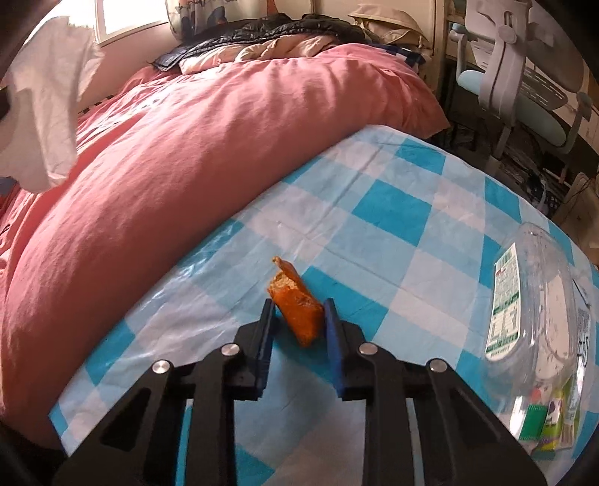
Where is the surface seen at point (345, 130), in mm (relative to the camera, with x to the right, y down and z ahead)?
(58, -148, 250)

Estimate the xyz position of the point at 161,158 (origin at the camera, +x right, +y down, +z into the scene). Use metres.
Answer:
(-0.117, -0.079, 0.160)

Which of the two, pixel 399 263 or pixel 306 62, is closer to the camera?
pixel 399 263

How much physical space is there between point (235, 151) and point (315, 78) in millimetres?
205

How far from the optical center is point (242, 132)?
0.19m

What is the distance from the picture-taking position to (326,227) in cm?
16.3

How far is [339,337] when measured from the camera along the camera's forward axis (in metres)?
0.09

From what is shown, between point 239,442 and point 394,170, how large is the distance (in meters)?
0.25

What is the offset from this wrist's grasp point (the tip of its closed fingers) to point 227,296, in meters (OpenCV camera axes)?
(-0.044, -0.009, 0.004)

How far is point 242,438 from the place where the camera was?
0.08 meters

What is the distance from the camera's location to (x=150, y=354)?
4.30 inches

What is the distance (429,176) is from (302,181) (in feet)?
0.43

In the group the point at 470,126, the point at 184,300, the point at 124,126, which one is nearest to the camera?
the point at 184,300

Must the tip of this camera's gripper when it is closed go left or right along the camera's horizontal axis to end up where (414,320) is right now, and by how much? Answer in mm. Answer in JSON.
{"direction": "right", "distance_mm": 68}

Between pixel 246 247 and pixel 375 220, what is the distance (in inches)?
3.81

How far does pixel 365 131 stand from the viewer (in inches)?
9.94

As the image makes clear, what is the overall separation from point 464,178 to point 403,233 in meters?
0.14

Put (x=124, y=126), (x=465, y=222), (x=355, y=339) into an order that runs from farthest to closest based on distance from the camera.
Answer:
1. (x=124, y=126)
2. (x=465, y=222)
3. (x=355, y=339)

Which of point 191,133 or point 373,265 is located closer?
point 373,265

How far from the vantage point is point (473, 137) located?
0.87 metres

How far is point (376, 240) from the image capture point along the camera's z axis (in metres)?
0.15

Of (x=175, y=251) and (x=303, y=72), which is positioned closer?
(x=175, y=251)

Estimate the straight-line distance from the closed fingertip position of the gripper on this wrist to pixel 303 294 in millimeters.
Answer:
19

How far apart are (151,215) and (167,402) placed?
0.13 m

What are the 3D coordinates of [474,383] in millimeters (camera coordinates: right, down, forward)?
(105, 79, 89)

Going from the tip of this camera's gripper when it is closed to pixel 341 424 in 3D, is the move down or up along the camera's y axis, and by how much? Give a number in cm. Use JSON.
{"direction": "down", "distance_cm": 5.0}

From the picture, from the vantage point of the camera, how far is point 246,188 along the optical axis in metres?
0.18
